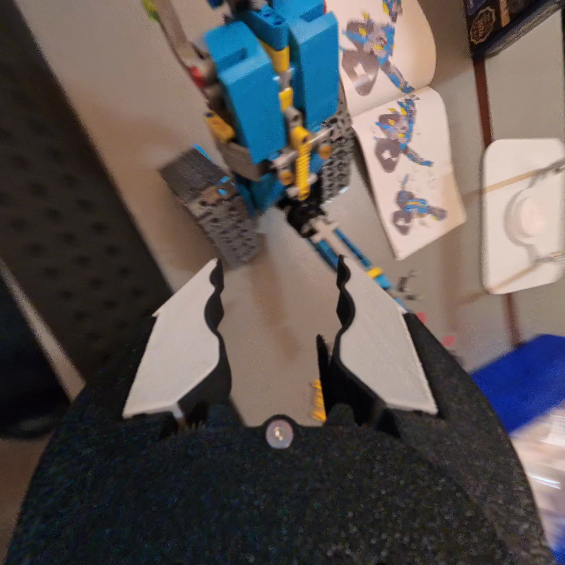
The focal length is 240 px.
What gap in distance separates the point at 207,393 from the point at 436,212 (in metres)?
0.370

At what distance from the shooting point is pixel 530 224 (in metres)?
0.360

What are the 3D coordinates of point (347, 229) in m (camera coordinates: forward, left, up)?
(0.295, -0.081, 0.066)

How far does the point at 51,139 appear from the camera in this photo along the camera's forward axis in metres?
0.193

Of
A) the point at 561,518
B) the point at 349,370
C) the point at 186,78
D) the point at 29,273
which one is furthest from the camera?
the point at 561,518

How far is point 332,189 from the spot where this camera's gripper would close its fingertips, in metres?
0.126

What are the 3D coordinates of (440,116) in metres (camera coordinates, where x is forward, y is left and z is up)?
(0.296, -0.197, 0.206)

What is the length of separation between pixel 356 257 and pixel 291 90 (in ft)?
0.372

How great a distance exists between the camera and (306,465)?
0.153 ft

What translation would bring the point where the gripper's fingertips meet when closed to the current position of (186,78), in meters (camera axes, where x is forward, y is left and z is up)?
(0.079, 0.093, 0.184)

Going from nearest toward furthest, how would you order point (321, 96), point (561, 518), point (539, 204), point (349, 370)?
point (349, 370)
point (321, 96)
point (561, 518)
point (539, 204)

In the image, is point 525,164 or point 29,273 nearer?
point 29,273

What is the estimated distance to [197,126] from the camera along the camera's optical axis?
0.238 metres

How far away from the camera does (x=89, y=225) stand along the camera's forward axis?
207 millimetres

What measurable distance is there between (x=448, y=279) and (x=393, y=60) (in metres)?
0.280

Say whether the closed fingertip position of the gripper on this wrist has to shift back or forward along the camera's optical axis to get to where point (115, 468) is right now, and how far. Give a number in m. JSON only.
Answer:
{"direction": "back", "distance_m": 0.103}

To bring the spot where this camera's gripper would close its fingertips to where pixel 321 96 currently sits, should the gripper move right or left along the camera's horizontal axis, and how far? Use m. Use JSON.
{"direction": "right", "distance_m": 0.023}

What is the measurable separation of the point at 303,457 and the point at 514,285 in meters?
0.487

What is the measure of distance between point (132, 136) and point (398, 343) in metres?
0.282

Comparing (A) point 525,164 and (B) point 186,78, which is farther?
(A) point 525,164

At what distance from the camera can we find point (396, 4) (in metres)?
0.265

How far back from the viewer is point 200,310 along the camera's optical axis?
9.2 cm

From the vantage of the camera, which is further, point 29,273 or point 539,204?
point 539,204

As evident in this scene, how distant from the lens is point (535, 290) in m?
0.393

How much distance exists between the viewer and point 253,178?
6.09 inches

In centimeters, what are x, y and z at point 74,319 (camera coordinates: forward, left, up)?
(20.7, 18.2, -3.2)

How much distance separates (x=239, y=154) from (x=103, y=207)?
14.9 cm
